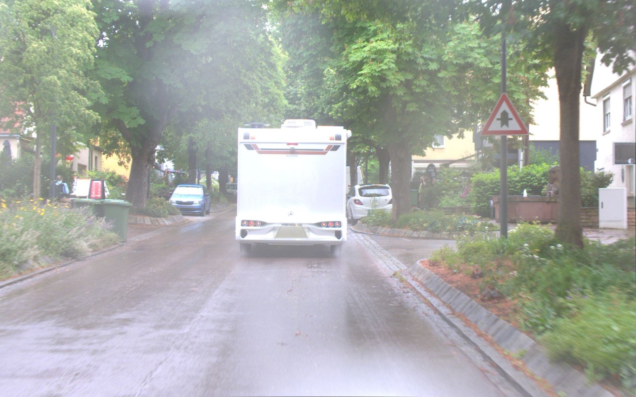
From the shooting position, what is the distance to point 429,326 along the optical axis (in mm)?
12201

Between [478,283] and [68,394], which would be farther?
[478,283]

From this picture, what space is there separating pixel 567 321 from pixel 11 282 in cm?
987

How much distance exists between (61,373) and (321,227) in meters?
13.6

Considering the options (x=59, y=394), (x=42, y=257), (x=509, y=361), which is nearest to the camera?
(x=59, y=394)

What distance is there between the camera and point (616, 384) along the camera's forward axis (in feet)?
24.6

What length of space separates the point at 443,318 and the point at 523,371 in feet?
13.0

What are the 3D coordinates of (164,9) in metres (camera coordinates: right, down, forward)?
(-5.32, -6.49, 39.99)

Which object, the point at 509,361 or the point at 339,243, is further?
the point at 339,243

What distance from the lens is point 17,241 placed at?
59.8 feet

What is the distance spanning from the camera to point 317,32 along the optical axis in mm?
33197

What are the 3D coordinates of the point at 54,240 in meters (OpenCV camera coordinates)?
(-4.77, 0.83, 20.67)

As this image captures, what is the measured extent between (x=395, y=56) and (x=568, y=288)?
64.7 ft

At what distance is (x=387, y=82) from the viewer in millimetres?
29368

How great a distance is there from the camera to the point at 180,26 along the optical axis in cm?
3680

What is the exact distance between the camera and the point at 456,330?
1174cm

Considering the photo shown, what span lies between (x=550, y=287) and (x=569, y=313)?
286 millimetres

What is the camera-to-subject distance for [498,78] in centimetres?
3022

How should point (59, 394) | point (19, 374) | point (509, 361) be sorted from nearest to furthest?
point (59, 394), point (19, 374), point (509, 361)

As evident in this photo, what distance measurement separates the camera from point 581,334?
8261mm

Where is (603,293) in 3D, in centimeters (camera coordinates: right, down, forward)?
(262, 90, 1035)

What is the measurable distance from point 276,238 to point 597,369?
48.0ft

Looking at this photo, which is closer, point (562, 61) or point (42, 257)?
point (562, 61)
